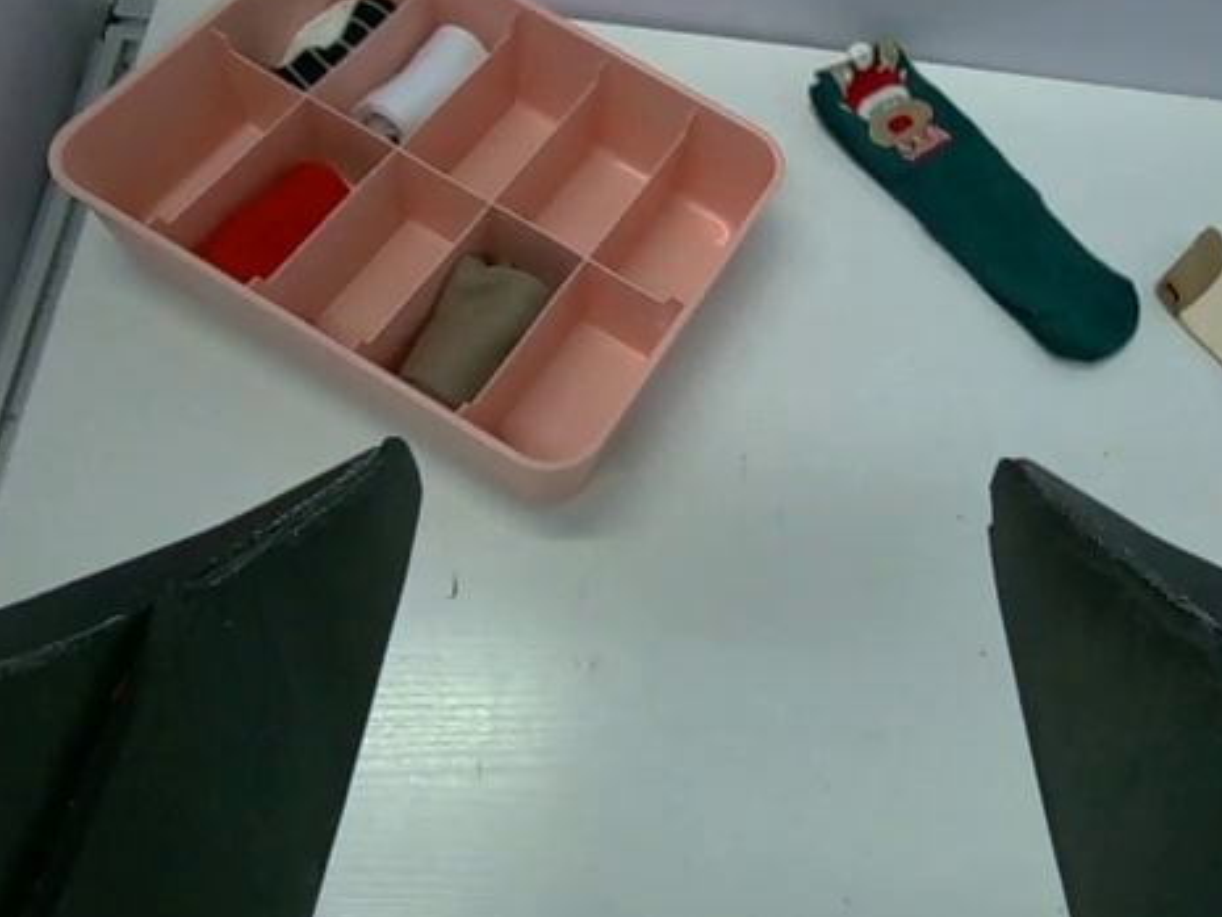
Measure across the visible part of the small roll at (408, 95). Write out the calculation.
Physical size ≈ 7.9 cm
Edges: (374, 130), (469, 35)
Apparent size = √((469 − 374)² + (130 − 35)²) = 134 px
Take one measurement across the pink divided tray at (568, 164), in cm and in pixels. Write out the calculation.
Physical size ≈ 30.0 cm
Edges: (184, 35), (676, 334)
Apparent size = √((676 − 184)² + (334 − 35)²) = 576 px
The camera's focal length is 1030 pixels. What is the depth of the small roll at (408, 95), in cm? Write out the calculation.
Distance = focal length × physical size ÷ apparent size = 1030 × 7.9 ÷ 134 = 60.7 cm
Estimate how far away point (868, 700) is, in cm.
52.9
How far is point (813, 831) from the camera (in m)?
0.50
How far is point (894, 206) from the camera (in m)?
0.68
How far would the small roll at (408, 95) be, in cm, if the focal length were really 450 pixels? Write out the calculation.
Distance = focal length × physical size ÷ apparent size = 450 × 7.9 ÷ 134 = 26.5 cm
